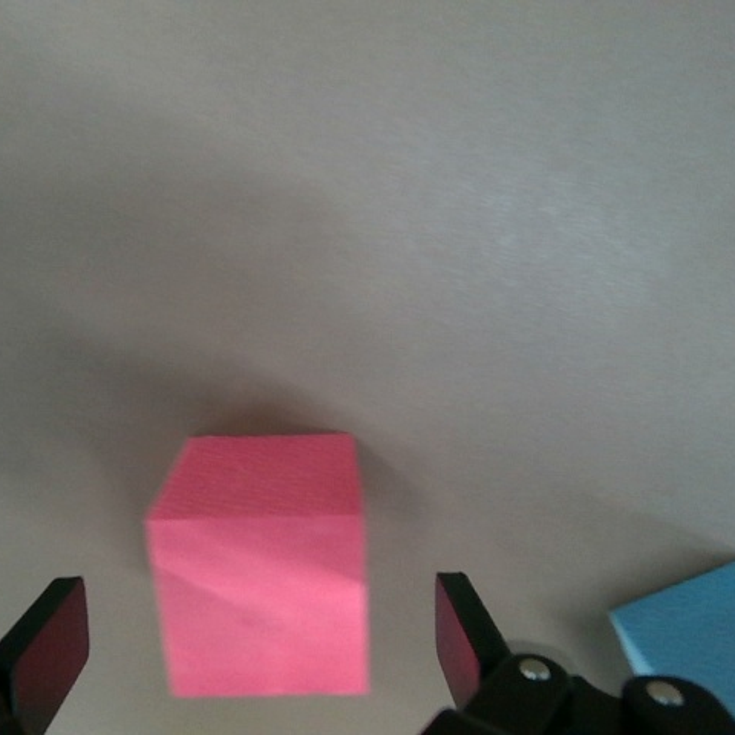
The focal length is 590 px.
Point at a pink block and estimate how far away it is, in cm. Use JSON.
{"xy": [254, 521], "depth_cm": 16.3}
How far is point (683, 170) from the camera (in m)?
0.190
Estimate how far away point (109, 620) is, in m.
0.238
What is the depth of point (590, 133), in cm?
18.7
